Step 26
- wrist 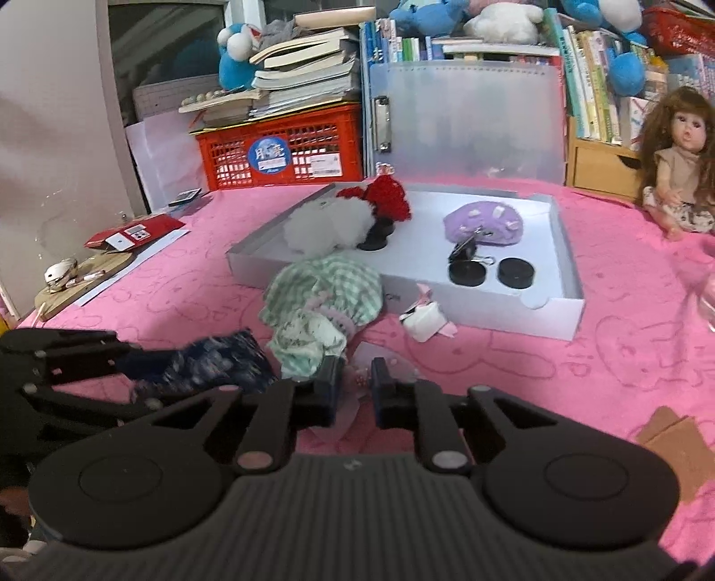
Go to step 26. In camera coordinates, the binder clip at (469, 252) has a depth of 29.1 cm.
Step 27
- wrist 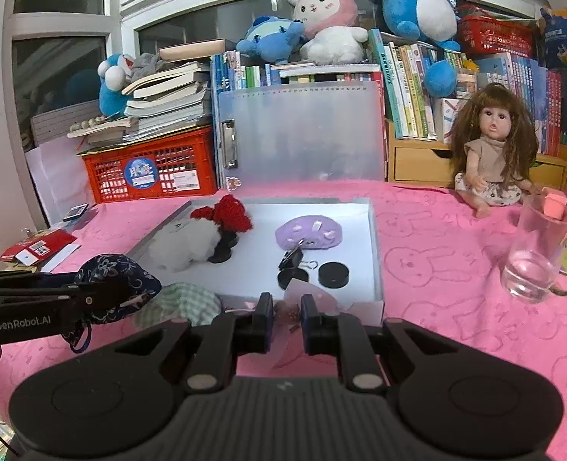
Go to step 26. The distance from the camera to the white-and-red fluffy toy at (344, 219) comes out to 33.7 cm.
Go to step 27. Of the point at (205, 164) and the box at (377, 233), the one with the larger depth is the point at (205, 164).
